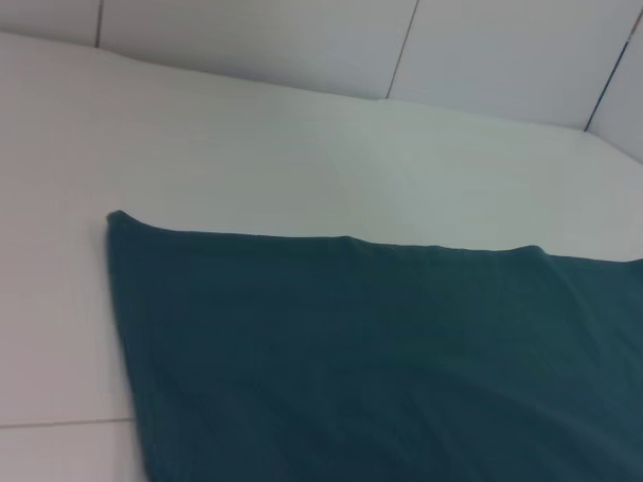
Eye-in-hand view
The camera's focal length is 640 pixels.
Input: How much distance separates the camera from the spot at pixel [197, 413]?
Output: around 31.7 centimeters
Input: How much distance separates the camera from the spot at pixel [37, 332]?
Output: around 34.1 centimeters
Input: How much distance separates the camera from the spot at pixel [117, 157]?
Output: around 54.7 centimeters
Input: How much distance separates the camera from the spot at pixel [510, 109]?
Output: around 103.3 centimeters
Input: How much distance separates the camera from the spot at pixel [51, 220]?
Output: around 43.6 centimeters
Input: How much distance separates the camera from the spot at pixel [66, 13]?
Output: around 73.7 centimeters
